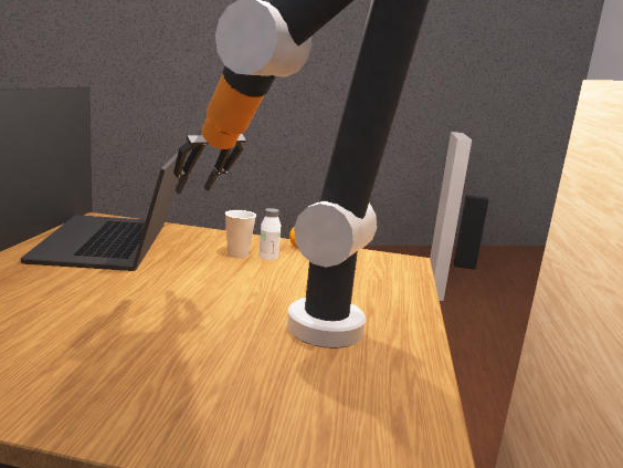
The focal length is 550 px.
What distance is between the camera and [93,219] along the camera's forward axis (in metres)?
1.337

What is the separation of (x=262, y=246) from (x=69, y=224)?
0.485m

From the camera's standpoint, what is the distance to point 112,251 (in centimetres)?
112.7

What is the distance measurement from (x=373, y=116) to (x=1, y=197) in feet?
2.599

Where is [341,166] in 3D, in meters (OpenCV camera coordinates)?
(0.043, -0.098, 0.796)

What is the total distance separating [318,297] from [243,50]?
38.3 cm

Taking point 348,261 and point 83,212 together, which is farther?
point 83,212

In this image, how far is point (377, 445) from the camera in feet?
2.107

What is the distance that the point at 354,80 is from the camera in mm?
769

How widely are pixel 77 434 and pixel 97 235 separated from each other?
2.306 ft

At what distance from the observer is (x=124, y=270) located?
1068mm

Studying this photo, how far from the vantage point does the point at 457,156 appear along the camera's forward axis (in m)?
2.872

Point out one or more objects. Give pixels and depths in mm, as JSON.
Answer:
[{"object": "bottle", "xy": [270, 235], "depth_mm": 1198}, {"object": "laptop", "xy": [107, 235], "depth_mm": 1229}, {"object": "cup", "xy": [239, 232], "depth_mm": 1182}]

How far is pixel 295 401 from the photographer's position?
70.7cm

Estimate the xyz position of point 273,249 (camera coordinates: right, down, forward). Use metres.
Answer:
(-0.085, 0.034, 1.210)

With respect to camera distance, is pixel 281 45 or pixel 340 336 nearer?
pixel 281 45

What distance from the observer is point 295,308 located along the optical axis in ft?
2.949
